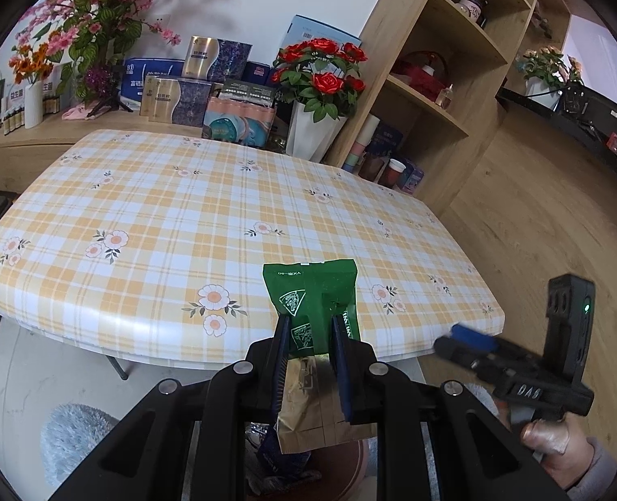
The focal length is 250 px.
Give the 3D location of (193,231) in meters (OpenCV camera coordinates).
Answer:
(-0.172, -0.030, 0.348)

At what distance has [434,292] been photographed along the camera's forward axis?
0.476 meters

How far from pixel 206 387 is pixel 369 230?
51.5 cm

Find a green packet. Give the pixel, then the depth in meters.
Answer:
(311, 299), 0.119 meters

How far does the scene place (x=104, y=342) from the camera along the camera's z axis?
0.195m

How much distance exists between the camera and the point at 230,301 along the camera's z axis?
28.9 centimetres

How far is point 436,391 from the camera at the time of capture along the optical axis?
0.065 metres

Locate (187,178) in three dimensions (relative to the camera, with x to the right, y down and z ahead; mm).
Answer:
(-240, -145, 440)

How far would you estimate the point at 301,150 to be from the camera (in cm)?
74.1

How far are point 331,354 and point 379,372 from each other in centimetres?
4.2

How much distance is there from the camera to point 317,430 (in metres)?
0.093

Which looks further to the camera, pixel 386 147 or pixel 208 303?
pixel 386 147

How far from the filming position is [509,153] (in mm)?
651

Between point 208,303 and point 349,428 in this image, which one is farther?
point 208,303

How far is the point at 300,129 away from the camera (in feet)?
2.270

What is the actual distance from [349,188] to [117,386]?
2.879ft

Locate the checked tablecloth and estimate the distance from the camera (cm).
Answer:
(157,214), 34.2 cm

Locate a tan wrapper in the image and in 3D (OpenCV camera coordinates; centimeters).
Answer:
(311, 409), at (0.1, 7.2, 9.8)

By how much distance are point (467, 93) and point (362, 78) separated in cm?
46.0

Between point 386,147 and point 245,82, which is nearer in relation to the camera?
point 245,82
